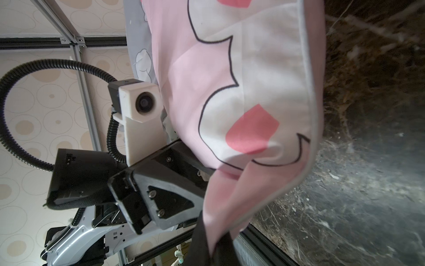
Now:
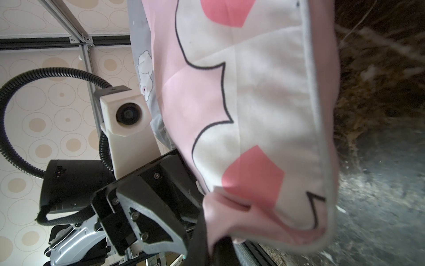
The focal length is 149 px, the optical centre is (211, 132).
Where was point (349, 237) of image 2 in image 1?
[343, 200]
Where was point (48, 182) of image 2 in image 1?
[59, 167]
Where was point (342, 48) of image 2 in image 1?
[331, 33]
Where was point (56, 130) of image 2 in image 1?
[45, 133]
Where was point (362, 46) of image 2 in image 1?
[347, 30]
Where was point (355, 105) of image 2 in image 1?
[343, 81]
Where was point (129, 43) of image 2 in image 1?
[123, 44]
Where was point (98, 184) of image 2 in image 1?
[106, 173]
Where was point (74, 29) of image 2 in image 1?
[65, 29]
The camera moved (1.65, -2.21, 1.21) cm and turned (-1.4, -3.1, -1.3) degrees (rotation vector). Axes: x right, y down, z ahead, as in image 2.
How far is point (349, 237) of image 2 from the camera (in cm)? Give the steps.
Match in image 1: (343, 200)
Lens distortion: small, but non-square pixels can throw off triangulation
Depth ≈ 12.7 cm
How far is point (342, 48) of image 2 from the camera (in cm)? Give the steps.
Match in image 1: (331, 33)
Lens distortion: small, but non-square pixels can throw off triangulation
Depth ≈ 10.5 cm
